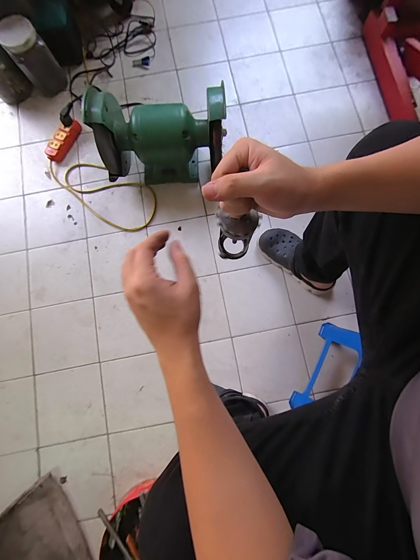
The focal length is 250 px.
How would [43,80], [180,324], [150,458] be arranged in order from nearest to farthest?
[180,324] → [150,458] → [43,80]

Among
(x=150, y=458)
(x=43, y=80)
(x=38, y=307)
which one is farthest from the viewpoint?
(x=43, y=80)

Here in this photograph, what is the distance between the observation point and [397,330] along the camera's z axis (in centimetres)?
35.6

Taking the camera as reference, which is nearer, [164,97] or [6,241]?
[6,241]

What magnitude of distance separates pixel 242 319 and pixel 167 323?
1.733 ft

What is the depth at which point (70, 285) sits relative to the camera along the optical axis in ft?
2.597

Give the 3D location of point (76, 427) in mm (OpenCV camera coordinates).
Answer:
(-376, 417, 700)

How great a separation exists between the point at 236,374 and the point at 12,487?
0.673m

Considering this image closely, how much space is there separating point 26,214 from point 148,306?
0.856 meters

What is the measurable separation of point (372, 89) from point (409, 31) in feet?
0.691

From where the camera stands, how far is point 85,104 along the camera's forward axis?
24.85 inches

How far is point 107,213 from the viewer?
0.830m

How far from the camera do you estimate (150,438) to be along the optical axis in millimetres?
690

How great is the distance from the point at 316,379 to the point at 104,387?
2.011ft

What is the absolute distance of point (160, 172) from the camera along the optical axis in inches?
31.47

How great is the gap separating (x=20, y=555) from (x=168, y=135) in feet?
3.798

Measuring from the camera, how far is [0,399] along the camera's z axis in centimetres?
71.3

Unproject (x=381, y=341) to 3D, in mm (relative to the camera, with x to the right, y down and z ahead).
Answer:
(258, 92, 372)

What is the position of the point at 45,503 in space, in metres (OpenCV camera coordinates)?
(-0.438, 0.597, 0.662)

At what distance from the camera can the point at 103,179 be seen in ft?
2.795

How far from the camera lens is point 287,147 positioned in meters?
0.870

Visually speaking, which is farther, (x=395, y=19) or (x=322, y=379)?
(x=395, y=19)

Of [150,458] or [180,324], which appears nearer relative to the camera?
[180,324]
